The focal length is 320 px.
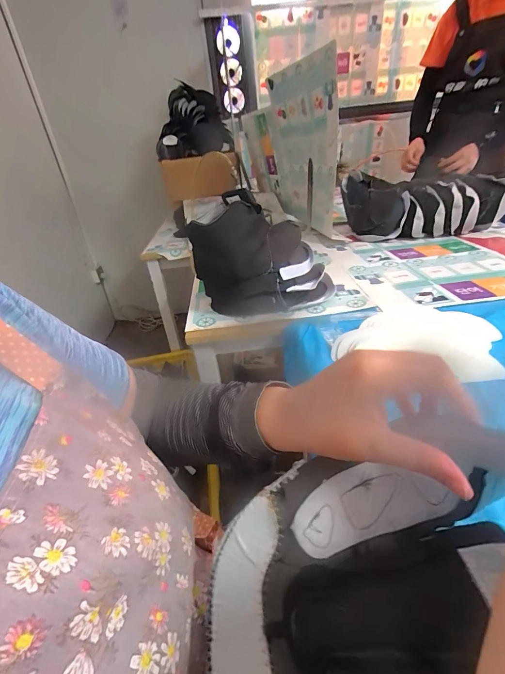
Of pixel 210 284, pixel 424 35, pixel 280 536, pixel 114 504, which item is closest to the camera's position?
pixel 114 504

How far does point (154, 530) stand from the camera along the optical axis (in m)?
0.22

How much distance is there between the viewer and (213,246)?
59.7 cm

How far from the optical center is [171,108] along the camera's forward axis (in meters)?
1.29

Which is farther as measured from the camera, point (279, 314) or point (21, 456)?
point (279, 314)

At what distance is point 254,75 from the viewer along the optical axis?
4.467 ft

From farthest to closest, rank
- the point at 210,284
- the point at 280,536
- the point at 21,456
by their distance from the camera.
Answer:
1. the point at 210,284
2. the point at 280,536
3. the point at 21,456

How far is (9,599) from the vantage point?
0.14 metres

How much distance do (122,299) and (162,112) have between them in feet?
3.90

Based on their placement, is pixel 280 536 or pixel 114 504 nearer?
pixel 114 504

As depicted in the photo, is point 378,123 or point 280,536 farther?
point 378,123

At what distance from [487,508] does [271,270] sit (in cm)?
49.9

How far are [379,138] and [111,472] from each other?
2356mm

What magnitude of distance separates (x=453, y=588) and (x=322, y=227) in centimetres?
99.1

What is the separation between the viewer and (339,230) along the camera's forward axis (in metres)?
1.18

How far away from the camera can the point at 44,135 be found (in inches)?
68.40

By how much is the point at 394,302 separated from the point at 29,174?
2.12 metres

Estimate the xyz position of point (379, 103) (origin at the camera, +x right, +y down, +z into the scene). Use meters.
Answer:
(0.711, -1.305, 1.811)

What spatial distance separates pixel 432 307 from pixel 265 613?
0.59m

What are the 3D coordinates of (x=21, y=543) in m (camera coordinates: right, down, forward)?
(-0.118, 0.105, 0.165)

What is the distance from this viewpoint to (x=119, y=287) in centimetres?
223.0

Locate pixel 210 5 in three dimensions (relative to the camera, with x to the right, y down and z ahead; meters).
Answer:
(-0.150, -1.189, 1.161)

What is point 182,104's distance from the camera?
1235 mm
